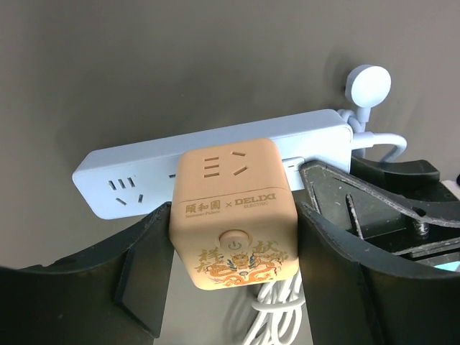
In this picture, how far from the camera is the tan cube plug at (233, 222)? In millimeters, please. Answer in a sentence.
From where the picture was taken, the tan cube plug at (233, 222) is about 117 mm away.
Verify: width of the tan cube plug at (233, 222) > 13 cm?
nope
